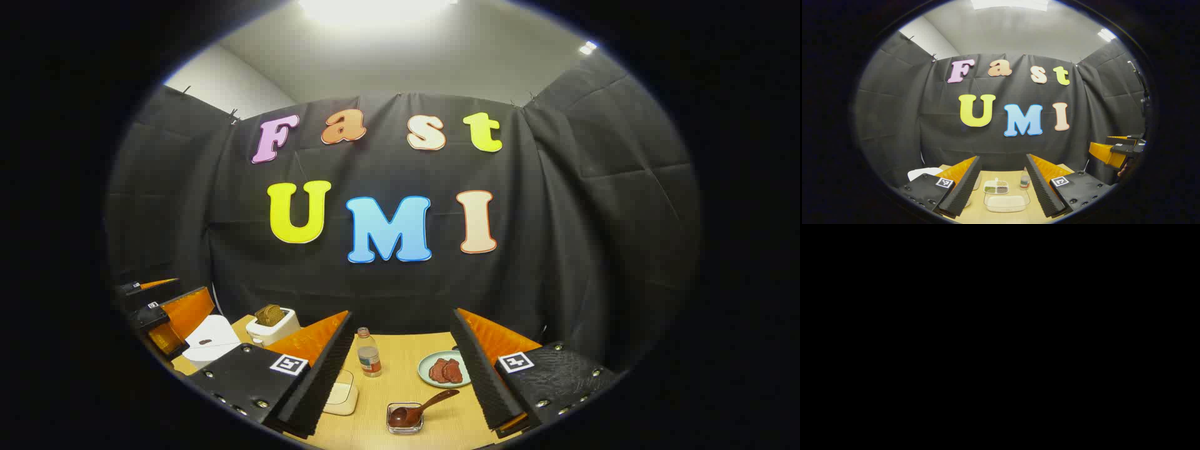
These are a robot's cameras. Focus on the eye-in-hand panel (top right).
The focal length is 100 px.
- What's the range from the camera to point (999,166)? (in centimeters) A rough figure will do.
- Its depth is about 82 centimeters.
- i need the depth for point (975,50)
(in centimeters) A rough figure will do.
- 216 centimeters.
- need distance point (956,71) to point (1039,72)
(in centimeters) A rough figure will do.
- About 91 centimeters.
